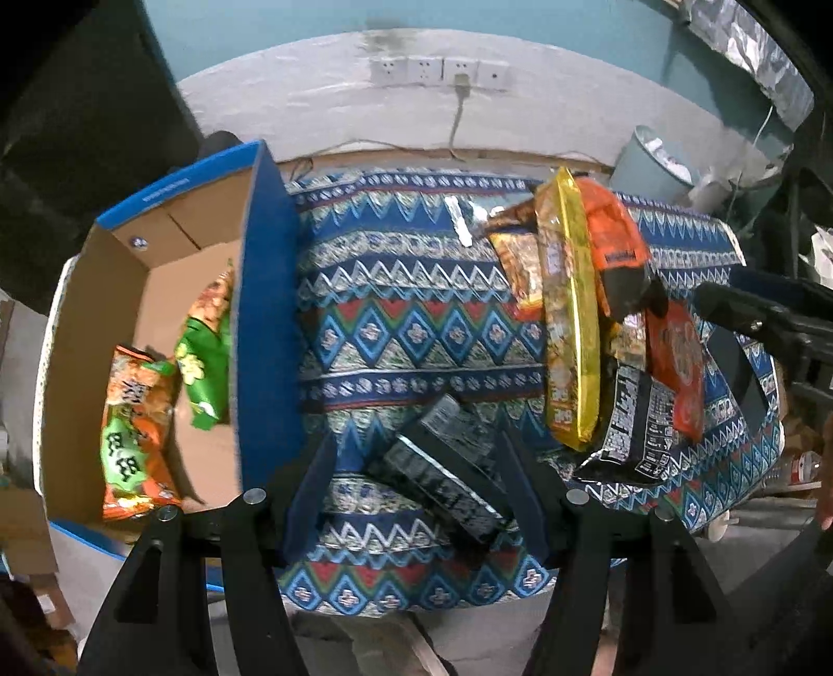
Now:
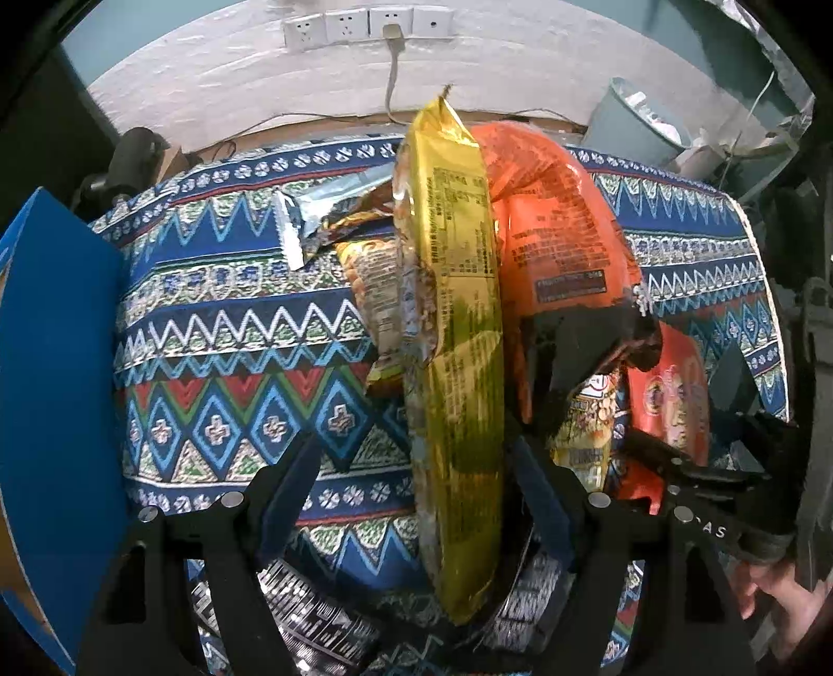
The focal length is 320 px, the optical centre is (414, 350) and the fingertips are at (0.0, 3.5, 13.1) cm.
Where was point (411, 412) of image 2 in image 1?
[551, 314]
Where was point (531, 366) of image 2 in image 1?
[607, 291]
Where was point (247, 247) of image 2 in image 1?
[428, 228]
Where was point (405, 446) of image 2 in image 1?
[533, 352]
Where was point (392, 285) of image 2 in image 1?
[534, 255]
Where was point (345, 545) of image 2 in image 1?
[499, 416]
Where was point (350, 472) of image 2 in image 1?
[502, 366]
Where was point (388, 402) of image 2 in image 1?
[522, 325]
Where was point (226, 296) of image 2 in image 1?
[420, 254]
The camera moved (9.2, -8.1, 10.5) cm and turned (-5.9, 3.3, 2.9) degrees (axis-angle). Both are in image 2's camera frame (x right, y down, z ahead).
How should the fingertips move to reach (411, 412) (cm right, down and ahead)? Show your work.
In image 1: (551, 314)
Lens distortion: small
With the camera's turn undone = (551, 314) rotated by (5.9, -3.3, -2.9) degrees = (529, 275)
Parallax in y = 275 - 412 = -137 px
Pixels from centre = 275 - 350 = -75 px
Depth = (focal length * move down - pixels from centre * move ahead) / parallax = (320 * (-8.1) - (-75) * 10.5) / (-137) = (-2592 - (-787.5)) / (-137) = -1804.5 / (-137) = 13.2 cm
Right of the camera = (x - centre x) * depth / focal length = (411 - 414) * 13.2 / 320 = -0.1 cm
Down from the camera = (y - centre y) * depth / focal length = (412 - 350) * 13.2 / 320 = 2.6 cm
From the fingertips = (right, down, depth) - fingertips = (-0.1, 2.6, 13.2) - (0.0, 3.5, 13.1) = (-0.1, -0.9, 0.1) cm
If I closed now, would that point be between the fingertips? yes
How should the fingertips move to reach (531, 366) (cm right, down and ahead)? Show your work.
In image 1: (607, 291)
Lens distortion: too large to triangulate
Estimated depth: about 11.1 cm
Right of the camera: about 4.3 cm
Down from the camera: about 0.6 cm
From the fingertips = (right, down, depth) - fingertips = (4.3, 0.6, 11.1) - (0.0, 3.5, 13.1) = (4.3, -2.9, -2.0) cm
If I closed now, would that point be between the fingertips? no
